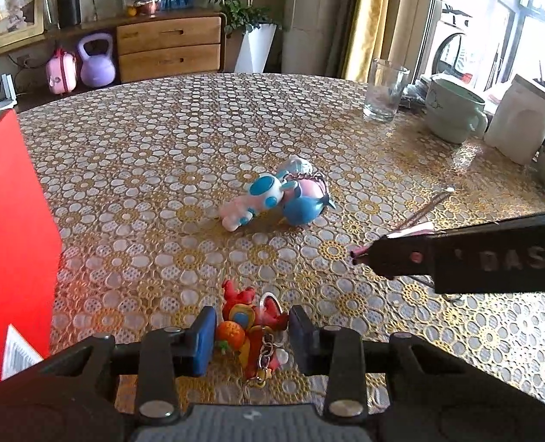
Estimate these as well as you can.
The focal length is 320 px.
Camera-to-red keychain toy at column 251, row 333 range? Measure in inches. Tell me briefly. That's 5.6 inches.
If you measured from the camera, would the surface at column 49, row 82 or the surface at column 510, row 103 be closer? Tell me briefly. The surface at column 510, row 103 sits closer.
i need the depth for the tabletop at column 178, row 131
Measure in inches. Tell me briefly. Roughly 12.9 inches from the viewpoint.
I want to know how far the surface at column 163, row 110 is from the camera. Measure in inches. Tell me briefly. It's 14.3 inches away.
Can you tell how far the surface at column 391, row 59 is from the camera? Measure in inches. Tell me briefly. 58.2 inches from the camera.
